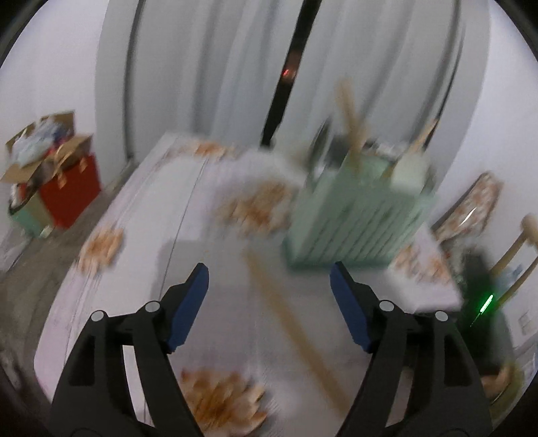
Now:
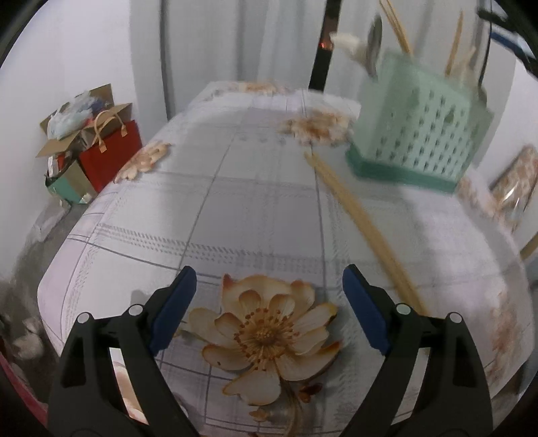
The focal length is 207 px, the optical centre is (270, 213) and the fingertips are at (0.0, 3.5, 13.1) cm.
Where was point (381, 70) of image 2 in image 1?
[320, 181]
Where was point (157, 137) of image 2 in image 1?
[111, 217]
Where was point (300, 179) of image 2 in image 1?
[236, 282]
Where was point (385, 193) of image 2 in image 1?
[313, 287]
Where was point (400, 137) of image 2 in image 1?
[334, 236]
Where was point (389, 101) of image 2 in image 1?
[324, 210]
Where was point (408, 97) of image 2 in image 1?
[344, 206]
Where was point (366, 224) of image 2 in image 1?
[290, 323]
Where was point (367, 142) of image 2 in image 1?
[301, 242]
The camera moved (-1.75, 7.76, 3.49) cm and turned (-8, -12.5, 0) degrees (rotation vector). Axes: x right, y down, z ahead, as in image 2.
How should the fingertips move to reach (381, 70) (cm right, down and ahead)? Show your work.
In image 1: (320, 181)
Lens distortion: too large to triangulate
Depth by eye ≈ 13.7 cm
Right of the camera ≈ 10.4 cm
Down from the camera ≈ -13.3 cm
Offset = (right, down, depth) - fingertips = (10.4, -13.3, 13.7) - (0.0, 3.5, 13.1) = (10.4, -16.8, 0.6) cm
Between the fingers? no
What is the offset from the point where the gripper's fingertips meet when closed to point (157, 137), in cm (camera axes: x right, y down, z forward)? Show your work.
In image 1: (111, 217)
Lens distortion: too large to triangulate
Depth by eye ≈ 25.7 cm
Right of the camera ≈ -16.7 cm
Down from the camera ≈ -11.2 cm
Offset = (right, down, depth) - fingertips = (-16.7, -11.2, 25.7) - (0.0, 3.5, 13.1) = (-16.7, -14.7, 12.6) cm
Between the fingers? no
